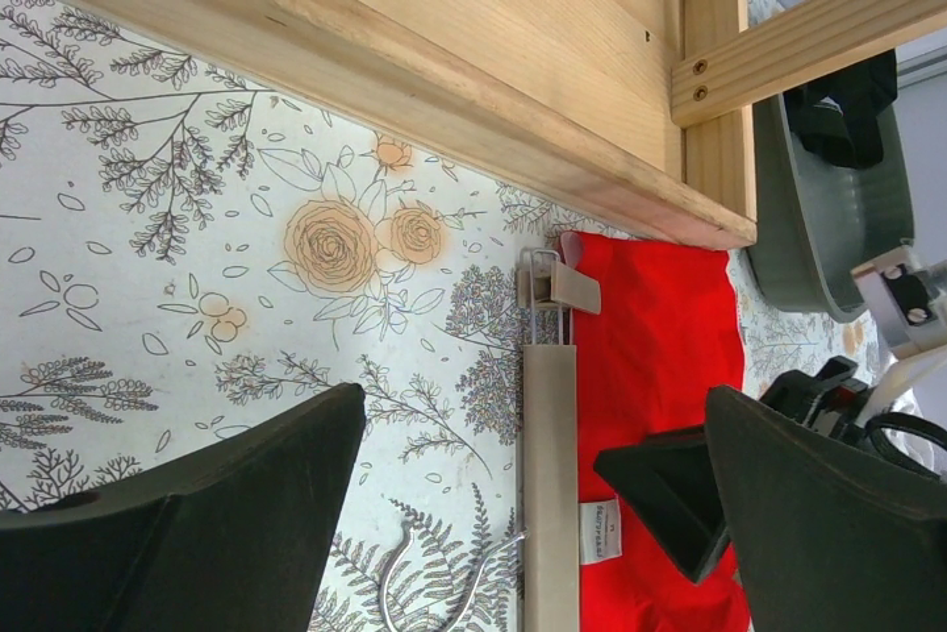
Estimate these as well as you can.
- In this wrist-cam shot, is the metal hook seen at 407,527 on the left or the right side of the fingers?
- left
- Should you shift left or right to be lined up with the white size label?
- right
